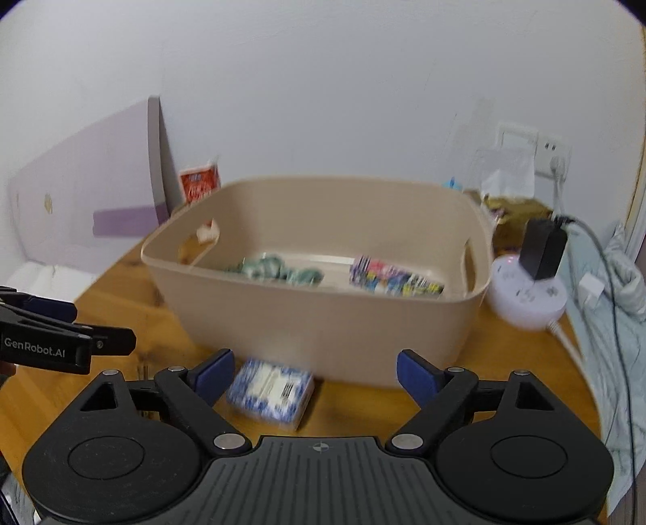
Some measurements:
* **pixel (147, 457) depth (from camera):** 1.8 inches
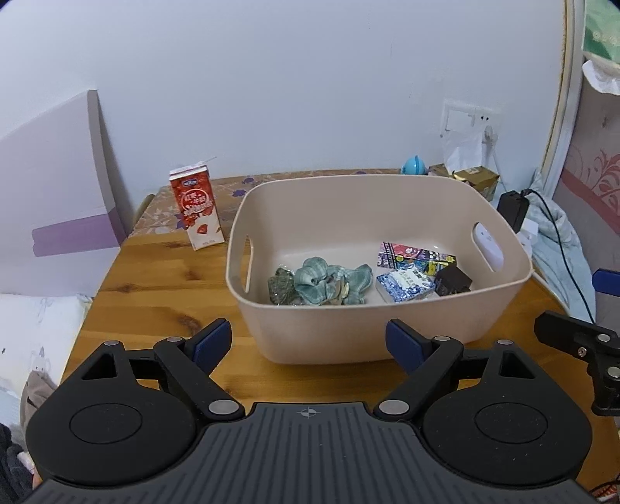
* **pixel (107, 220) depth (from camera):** 21.5 inches
